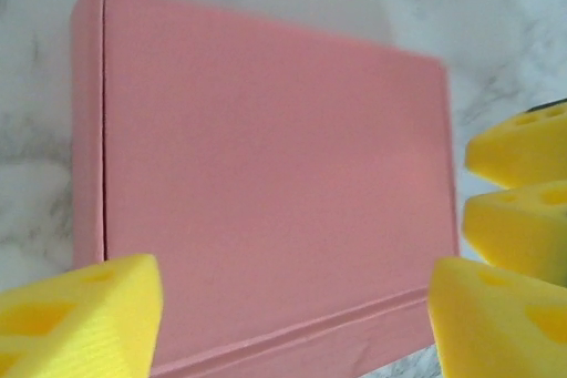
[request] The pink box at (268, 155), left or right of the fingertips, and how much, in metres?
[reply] 0.011 metres to the left to line up with the pink box at (268, 155).
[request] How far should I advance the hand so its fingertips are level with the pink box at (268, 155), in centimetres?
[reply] It's 7.7 centimetres.
